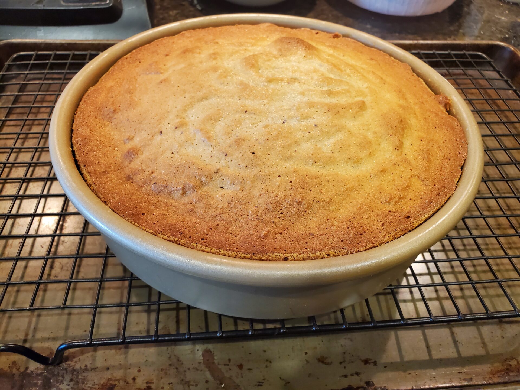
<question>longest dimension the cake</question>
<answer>I make the cake about 227 mm.</answer>
